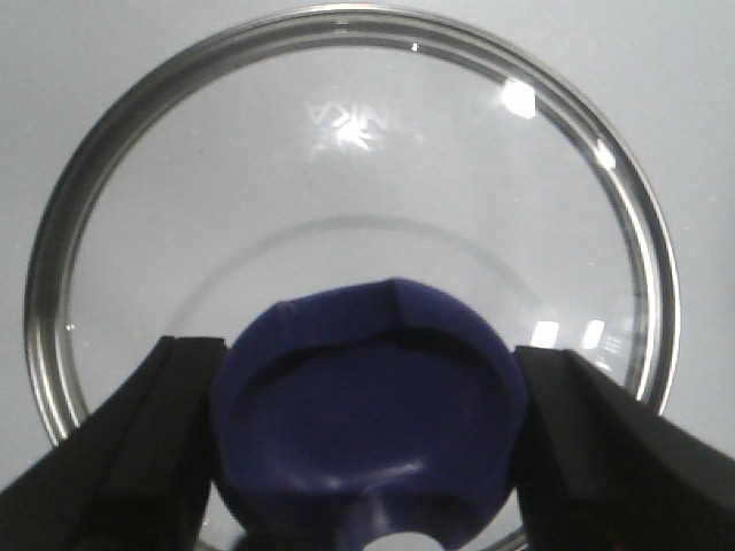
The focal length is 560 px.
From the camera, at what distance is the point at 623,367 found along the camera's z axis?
217 millimetres

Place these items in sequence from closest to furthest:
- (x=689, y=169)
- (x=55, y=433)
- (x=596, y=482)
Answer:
(x=596, y=482) < (x=55, y=433) < (x=689, y=169)

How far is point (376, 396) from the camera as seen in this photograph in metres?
0.093

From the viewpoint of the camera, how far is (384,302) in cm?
9.1

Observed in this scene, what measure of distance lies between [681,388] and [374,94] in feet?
0.538

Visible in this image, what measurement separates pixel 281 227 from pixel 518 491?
14.3 cm

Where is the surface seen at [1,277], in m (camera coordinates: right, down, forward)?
(-0.143, 0.010, 0.223)

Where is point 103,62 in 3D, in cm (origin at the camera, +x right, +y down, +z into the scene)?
(-10.0, -7.2, 21.7)

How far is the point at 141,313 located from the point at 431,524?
165 millimetres

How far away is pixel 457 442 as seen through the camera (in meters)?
0.093

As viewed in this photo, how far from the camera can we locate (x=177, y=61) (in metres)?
0.161

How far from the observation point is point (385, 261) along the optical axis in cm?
22.0

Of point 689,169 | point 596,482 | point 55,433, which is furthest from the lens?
point 689,169

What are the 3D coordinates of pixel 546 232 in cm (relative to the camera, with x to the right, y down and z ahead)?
(6.9, -0.8, 22.0)

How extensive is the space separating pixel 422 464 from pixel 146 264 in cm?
16.3

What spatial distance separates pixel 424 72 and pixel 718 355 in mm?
157

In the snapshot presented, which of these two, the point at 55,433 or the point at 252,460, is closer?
the point at 252,460

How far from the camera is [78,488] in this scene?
7.7cm

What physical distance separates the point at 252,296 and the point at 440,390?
0.463 feet

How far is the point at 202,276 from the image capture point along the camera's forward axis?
0.222 meters

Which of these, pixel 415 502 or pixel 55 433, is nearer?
pixel 415 502

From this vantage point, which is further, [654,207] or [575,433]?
[654,207]

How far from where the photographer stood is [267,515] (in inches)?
3.53
